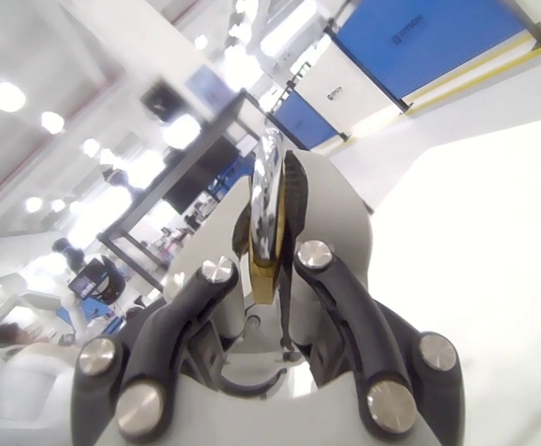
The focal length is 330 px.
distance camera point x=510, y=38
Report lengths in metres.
Depth: 2.0 m.
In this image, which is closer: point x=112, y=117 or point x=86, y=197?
I'd say point x=112, y=117.
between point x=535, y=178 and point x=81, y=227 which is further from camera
I'd go with point x=81, y=227.
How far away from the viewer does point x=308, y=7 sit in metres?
Depth: 5.2 m.
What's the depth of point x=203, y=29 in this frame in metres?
I'd estimate 4.9 m.
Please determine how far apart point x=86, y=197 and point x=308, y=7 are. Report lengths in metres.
5.1 m
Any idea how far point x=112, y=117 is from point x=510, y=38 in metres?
About 5.2 m.
